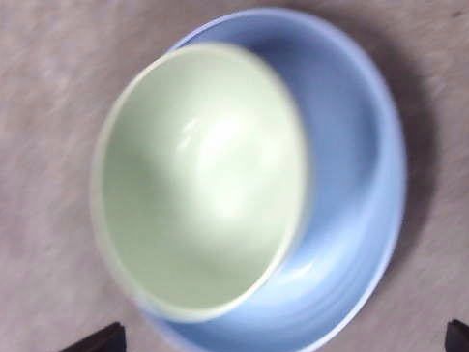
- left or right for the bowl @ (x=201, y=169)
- Left.
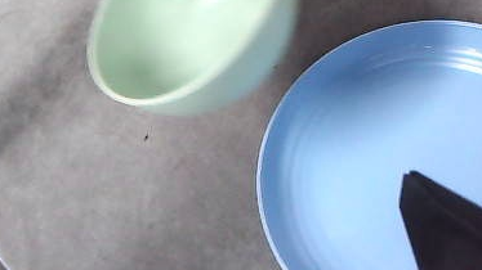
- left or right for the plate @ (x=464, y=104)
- Right.
